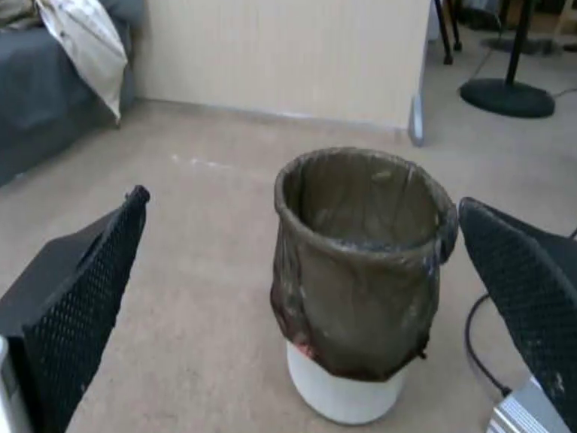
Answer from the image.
1. Tell me the distance from the camera to the trash can. If it isn't there, say 'N/A'.
about 0.458 m
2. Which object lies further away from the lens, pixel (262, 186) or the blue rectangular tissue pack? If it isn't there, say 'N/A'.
N/A
